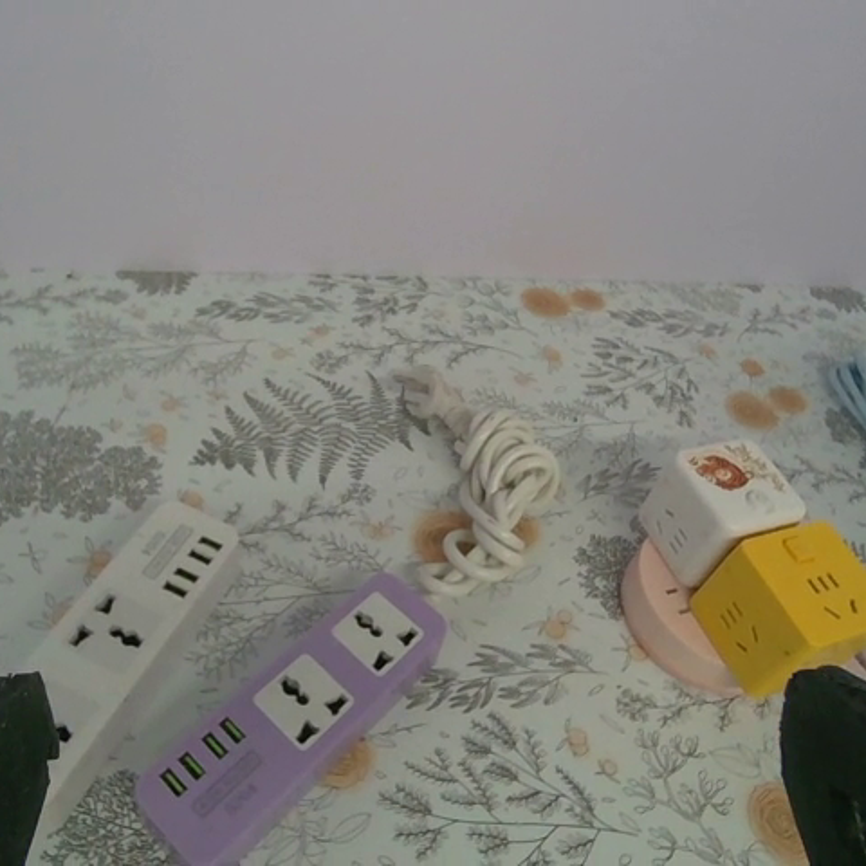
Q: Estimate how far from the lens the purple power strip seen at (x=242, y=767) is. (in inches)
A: About 12.9 inches.
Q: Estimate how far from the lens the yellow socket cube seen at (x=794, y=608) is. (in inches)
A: About 14.1 inches.
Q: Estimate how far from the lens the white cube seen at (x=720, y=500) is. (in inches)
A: About 15.6 inches.
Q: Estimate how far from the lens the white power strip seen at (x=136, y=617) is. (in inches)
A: About 14.5 inches.
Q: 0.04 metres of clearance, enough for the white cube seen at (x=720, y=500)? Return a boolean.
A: False
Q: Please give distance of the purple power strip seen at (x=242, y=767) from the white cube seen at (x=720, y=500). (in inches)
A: About 10.4 inches.
